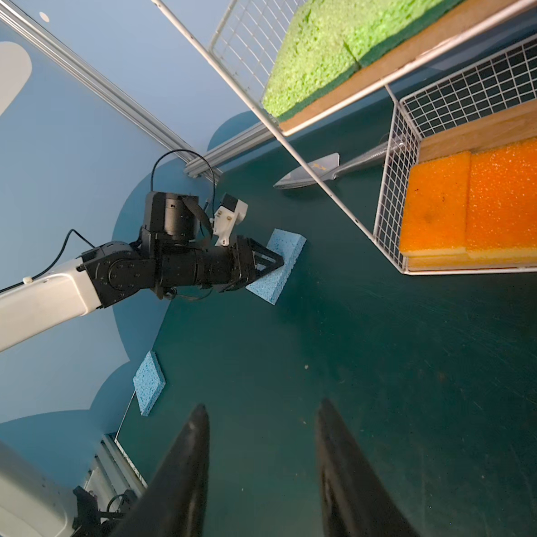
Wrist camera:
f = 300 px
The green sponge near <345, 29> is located 19 cm from the end effector's fingertips.
